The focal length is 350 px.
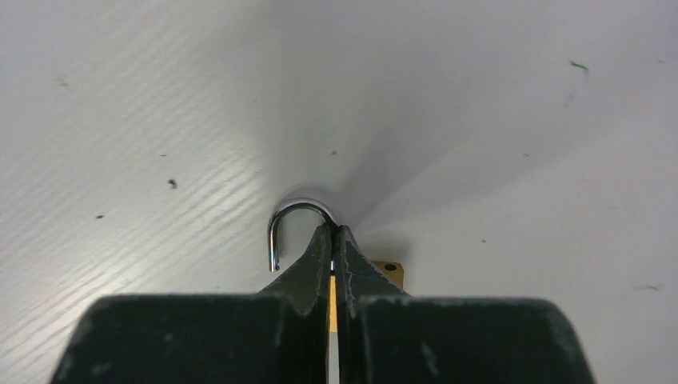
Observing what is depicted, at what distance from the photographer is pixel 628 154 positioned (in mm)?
154

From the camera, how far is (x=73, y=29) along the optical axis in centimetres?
11.2

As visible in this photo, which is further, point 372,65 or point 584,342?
point 584,342

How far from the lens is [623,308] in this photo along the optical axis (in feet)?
0.64

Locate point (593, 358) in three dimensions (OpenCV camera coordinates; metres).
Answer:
(0.156, 0.100, 0.208)

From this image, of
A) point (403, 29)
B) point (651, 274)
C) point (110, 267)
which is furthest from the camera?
point (651, 274)

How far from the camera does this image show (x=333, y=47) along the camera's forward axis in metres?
0.12

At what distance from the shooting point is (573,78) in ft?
0.45

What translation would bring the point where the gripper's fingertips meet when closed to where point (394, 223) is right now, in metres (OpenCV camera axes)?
(0.027, -0.003, 0.005)

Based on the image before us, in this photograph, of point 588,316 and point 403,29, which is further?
point 588,316

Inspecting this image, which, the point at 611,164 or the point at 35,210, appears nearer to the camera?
the point at 35,210

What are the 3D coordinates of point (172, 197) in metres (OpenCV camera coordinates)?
(-0.066, 0.002, 0.138)

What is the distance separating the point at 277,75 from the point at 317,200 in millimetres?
52

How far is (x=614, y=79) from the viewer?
139 millimetres

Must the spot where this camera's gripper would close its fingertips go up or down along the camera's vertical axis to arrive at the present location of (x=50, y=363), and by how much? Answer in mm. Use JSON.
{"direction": "down", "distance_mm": 65}

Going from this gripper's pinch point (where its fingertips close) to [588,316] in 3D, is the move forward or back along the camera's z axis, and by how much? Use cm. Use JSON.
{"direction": "forward", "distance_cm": 4.4}

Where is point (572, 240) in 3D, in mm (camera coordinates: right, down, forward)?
(116, 23, 170)

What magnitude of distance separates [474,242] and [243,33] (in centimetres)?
13.3

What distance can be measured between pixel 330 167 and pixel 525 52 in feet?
0.29

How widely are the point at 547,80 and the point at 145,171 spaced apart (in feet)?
0.53

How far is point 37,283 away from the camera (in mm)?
147

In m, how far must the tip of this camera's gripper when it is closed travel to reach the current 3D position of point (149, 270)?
0.08

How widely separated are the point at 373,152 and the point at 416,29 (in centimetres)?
4.7

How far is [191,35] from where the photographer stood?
0.382 ft

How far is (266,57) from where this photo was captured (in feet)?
0.40

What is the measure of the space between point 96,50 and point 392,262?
142 mm

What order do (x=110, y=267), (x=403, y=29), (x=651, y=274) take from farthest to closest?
1. (x=651, y=274)
2. (x=110, y=267)
3. (x=403, y=29)
